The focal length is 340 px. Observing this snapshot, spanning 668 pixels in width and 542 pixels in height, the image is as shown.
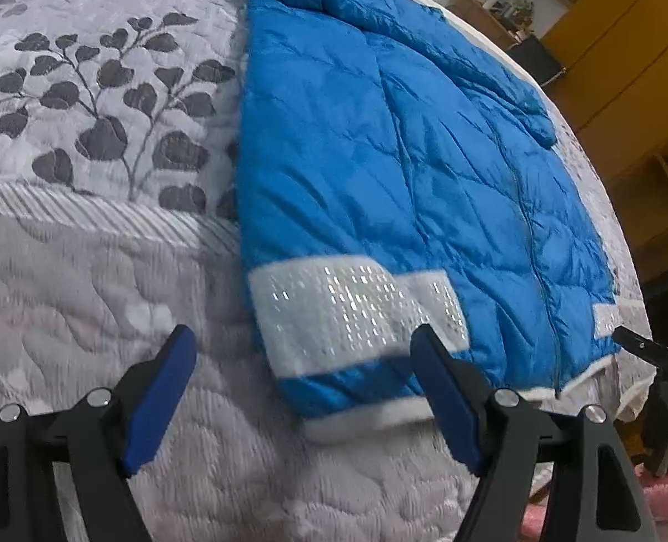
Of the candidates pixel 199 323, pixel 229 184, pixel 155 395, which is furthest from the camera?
pixel 229 184

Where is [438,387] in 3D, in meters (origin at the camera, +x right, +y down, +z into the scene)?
(0.031, 0.034, 0.093)

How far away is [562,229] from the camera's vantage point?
0.268 metres

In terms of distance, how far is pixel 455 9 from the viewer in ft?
7.266

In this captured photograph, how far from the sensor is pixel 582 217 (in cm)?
33.7

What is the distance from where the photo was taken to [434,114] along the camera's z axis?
21.3 cm

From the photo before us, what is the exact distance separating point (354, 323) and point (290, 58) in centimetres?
14.8

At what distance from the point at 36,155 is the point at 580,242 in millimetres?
453

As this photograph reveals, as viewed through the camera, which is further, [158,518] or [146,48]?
[146,48]

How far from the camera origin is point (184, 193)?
0.444 ft

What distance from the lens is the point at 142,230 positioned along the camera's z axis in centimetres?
12.0

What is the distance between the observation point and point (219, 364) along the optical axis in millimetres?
118

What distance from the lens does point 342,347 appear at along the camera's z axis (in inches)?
4.50

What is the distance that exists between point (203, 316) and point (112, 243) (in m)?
0.046

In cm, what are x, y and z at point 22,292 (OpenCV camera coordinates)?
(-11.2, 1.1, 8.5)

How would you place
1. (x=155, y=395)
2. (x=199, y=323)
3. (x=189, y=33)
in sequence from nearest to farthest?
(x=155, y=395) → (x=199, y=323) → (x=189, y=33)

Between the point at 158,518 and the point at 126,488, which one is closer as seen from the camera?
the point at 126,488

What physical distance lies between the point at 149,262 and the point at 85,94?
101 mm

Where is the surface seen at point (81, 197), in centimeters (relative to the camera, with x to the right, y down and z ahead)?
(-10.2, -2.8, 10.9)

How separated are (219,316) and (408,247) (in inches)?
3.45

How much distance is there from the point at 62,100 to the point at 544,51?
237.5cm

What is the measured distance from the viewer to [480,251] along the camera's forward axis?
18.2 centimetres

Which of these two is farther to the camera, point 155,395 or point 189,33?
point 189,33
